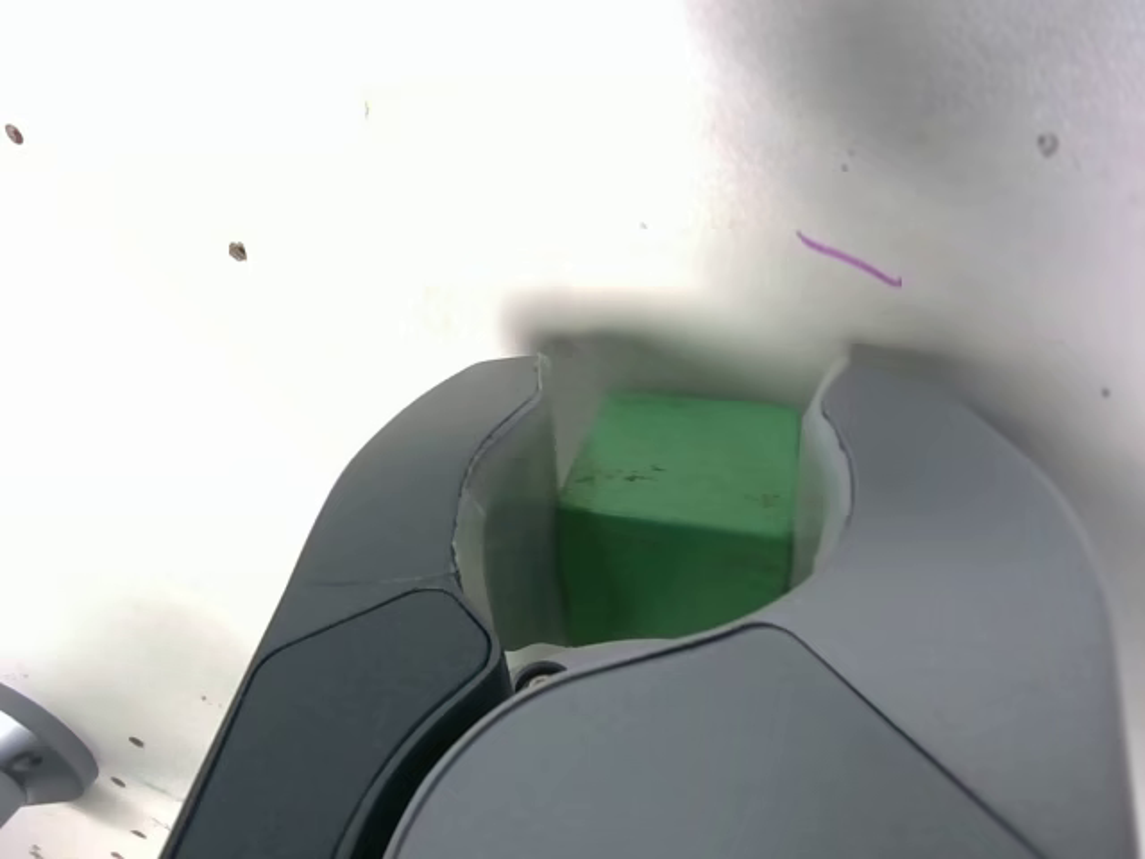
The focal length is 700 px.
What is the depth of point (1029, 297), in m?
0.121
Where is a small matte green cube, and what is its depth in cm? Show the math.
Pixel: (677, 496)
Edges: (558, 516), (792, 529)
Span in the image = √((792 - 558)² + (529 - 516)²) = 234 px
True span ≈ 3.9 cm
Depth = focal length · true span / span in the image = 700 · 3.9 / 234 = 11.7 cm
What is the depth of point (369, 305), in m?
0.160
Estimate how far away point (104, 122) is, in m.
0.152
